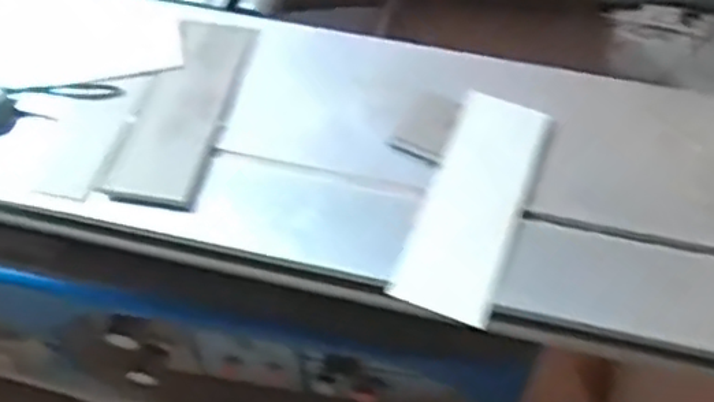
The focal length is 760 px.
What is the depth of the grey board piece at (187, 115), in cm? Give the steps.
Edge pixels: (212, 23), (141, 203)
True span ~ 23.4 cm
Span in the image = sqrt((212 - 141)**2 + (203 - 23)**2) = 193 px
Distance = focal length * true span / span in the image = 760 * 23.4 / 193 = 92.1 cm
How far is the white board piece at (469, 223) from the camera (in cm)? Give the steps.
Edge pixels: (511, 102), (434, 312)
True span ~ 24.4 cm
Span in the image = sqrt((511 - 434)**2 + (312 - 102)**2) = 224 px
Distance = focal length * true span / span in the image = 760 * 24.4 / 224 = 82.8 cm
